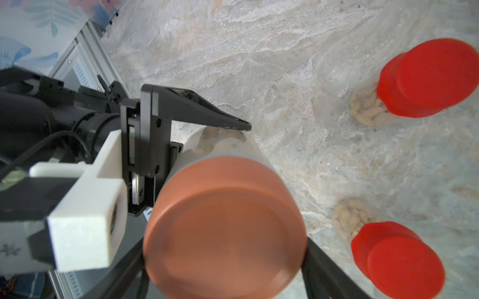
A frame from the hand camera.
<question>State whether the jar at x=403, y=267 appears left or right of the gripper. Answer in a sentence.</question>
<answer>Compared with the jaws, the jar at x=403, y=267 is off to the right.</answer>
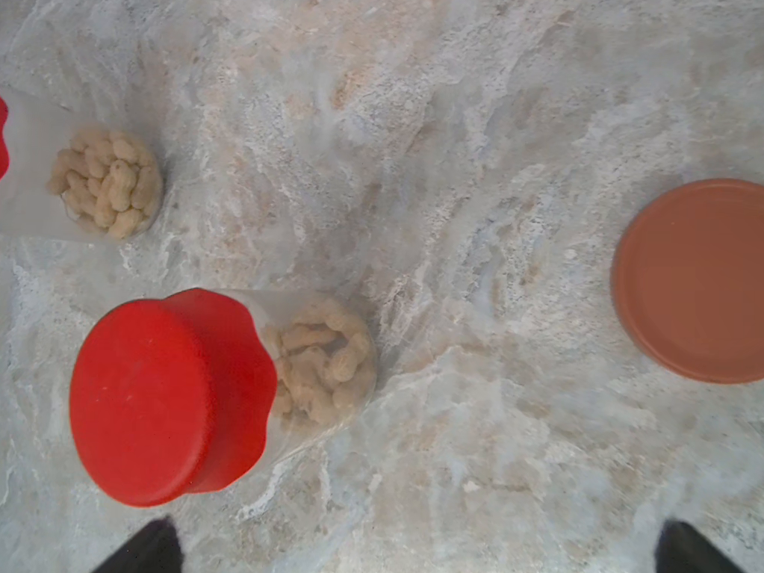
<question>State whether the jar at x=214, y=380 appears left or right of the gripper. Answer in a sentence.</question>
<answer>Compared with the jaws, the jar at x=214, y=380 is off to the left.</answer>
